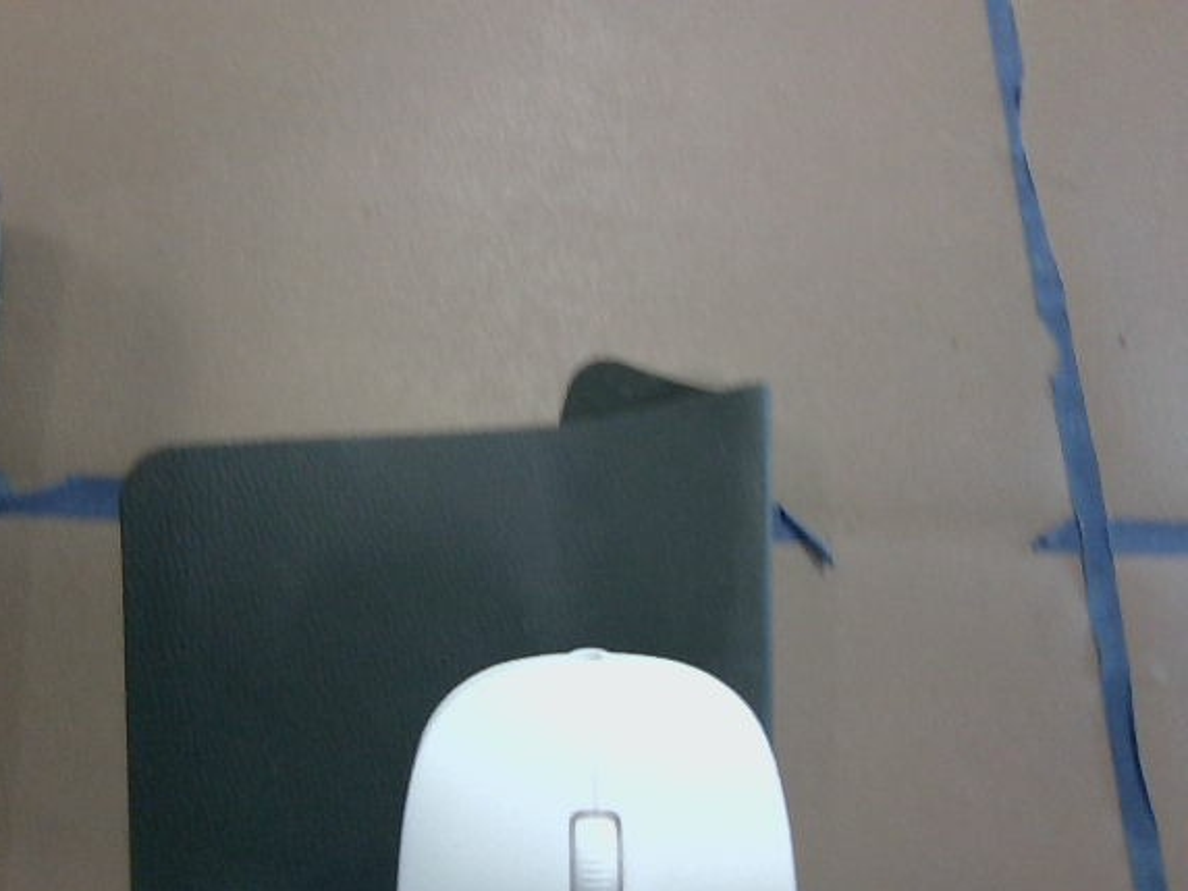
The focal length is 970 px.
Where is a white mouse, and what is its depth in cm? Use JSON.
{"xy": [595, 850], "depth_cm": 12.6}
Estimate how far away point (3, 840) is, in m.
0.190
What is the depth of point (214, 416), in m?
0.221
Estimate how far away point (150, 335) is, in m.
0.223
